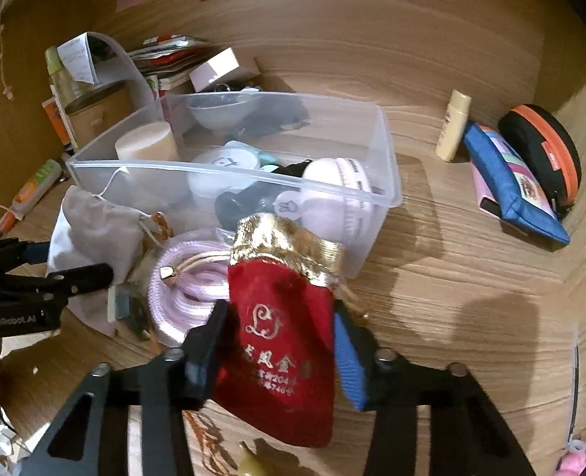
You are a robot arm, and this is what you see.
[INFO] nearest to cam (the red velvet pouch at x=281, y=341|the coiled pink strap at x=188, y=296): The red velvet pouch.
[INFO] the bin at x=241, y=177 depth: 12.4 cm.
[INFO] nearer item, the cream bottle at x=453, y=124 vs point x=172, y=354: Point x=172, y=354.
[INFO] point x=301, y=397 distance from viewpoint: 8.5 cm.
[INFO] distance from point x=179, y=268 to the bin at x=241, y=177: 6.8 cm.
[INFO] estimated depth of point x=179, y=268: 14.2 cm.
[INFO] which nearer point x=109, y=81 vs point x=395, y=258: Point x=395, y=258.
[INFO] distance camera to point x=104, y=70: 21.4 cm.
